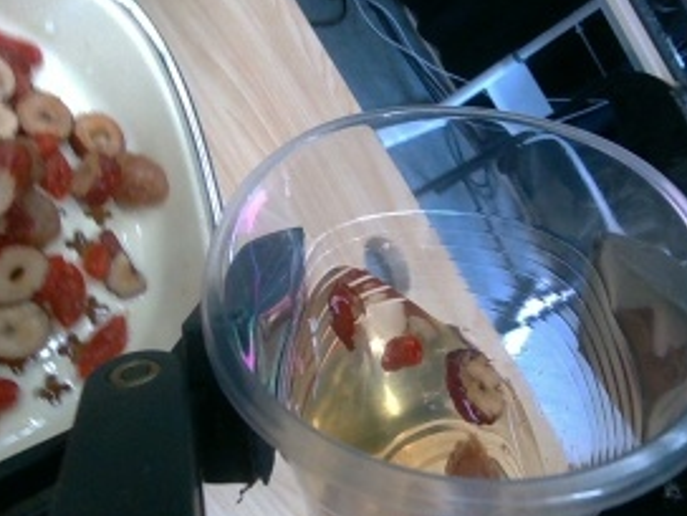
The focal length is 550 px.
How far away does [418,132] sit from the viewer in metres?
0.115

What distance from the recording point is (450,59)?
2052 mm

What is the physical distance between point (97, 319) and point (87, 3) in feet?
0.285

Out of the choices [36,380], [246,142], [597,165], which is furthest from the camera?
[246,142]

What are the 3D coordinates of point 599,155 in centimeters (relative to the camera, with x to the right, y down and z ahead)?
(4.9, -2.0, 10.1)

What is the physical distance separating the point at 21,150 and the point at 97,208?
0.028 meters

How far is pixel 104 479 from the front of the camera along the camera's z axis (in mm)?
53

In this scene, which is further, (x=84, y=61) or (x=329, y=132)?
(x=84, y=61)

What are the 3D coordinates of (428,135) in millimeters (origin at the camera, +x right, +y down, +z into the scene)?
(18, -26, 116)

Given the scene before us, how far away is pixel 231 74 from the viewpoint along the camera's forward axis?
37.0 cm

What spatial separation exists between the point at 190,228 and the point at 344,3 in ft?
6.102

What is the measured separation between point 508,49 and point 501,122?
2.023m

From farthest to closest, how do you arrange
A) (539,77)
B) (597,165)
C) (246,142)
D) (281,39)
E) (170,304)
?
(539,77), (281,39), (246,142), (170,304), (597,165)

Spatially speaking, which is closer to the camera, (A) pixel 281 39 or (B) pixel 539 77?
(A) pixel 281 39

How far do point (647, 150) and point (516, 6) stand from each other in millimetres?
996

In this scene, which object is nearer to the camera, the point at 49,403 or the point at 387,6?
the point at 49,403

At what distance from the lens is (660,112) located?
1.053 m

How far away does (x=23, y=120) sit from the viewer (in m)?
0.149

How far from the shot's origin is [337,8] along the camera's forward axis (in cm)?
177.2

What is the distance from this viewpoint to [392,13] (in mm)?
1995

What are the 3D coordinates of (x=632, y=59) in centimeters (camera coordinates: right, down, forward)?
(63.9, -43.8, 114.8)

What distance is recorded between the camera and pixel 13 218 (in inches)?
5.16

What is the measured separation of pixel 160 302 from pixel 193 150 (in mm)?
43
